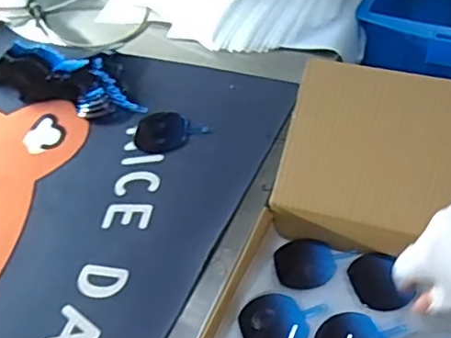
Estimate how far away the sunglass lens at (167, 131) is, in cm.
59.9
